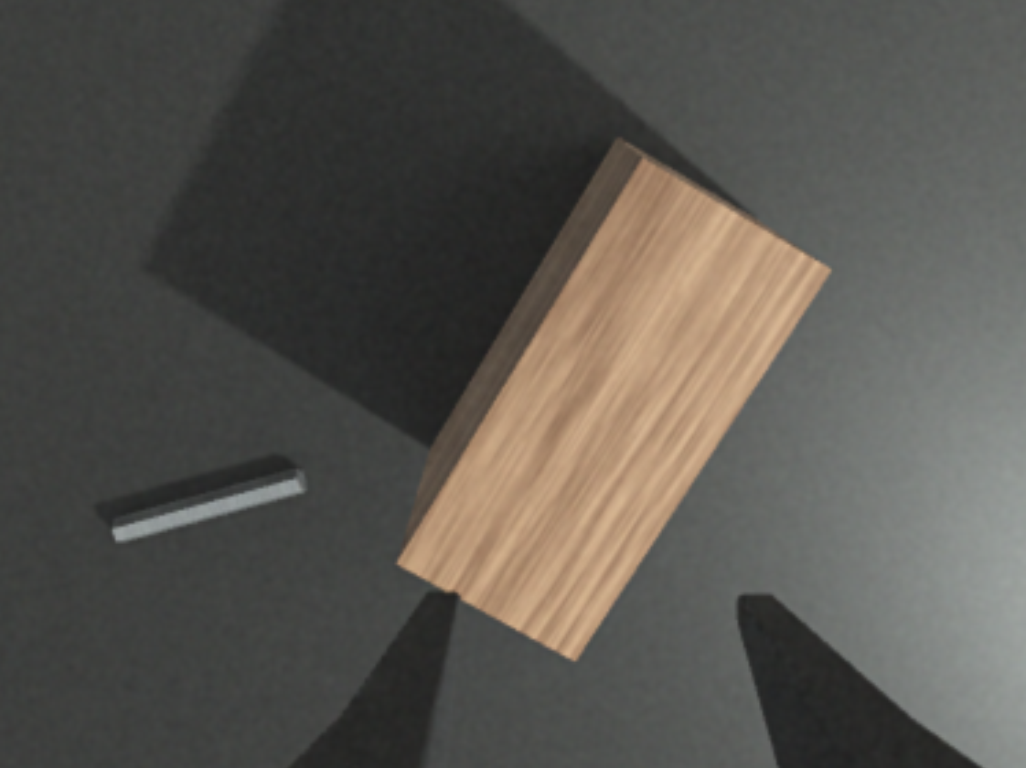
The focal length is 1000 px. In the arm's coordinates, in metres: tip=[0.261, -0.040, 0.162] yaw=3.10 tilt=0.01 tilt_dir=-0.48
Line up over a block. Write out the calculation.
Block: at (602, 399)
Where the gripper would land: (578, 418)
Gap right in the picture: about 0.005 m
Gap up in the picture: about 0.004 m
Picture right, in the arm's axes = (cos(yaw), sin(yaw)) = (cos(3.10), sin(3.10)) = (-0.999, 0.042)
Picture up, in the arm's axes = (-sin(yaw), cos(yaw)) = (-0.042, -0.999)
Move = gap right * picture right + gap up * picture up = 0.005 * (-0.999, 0.042) + 0.004 * (-0.042, -0.999) = (-0.005, -0.004) m
Goal = tip + move = (0.261, -0.040) + (-0.005, -0.004) = (0.256, -0.044) m
Length of the move = sqrt((-0.005)^2 + (-0.004)^2) = 0.006 m
Lined up already (within 0.02 m)? 0.006 < 0.02, so yes
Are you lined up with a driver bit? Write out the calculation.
Driver bit: at (209, 506)
Where the gripper would land: (578, 418)
Gap right in the picture: about -0.099 m
Gap up in the picture: about -0.048 m
Picture right, in the arm's axes = (cos(yaw), sin(yaw)) = (cos(3.10), sin(3.10)) = (-0.999, 0.042)
Picture up, in the arm's axes = (-sin(yaw), cos(yaw)) = (-0.042, -0.999)
Move = gap right * picture right + gap up * picture up = -0.099 * (-0.999, 0.042) + (-0.048) * (-0.042, -0.999) = (0.101, 0.044) m
Goal = tip + move = (0.261, -0.040) + (0.101, 0.044) = (0.362, 0.004) m
Length of the move = sqrt(0.101^2 + 0.044^2) = 0.110 m
Lined up (within 0.02 m)? 0.110 >= 0.02, so no
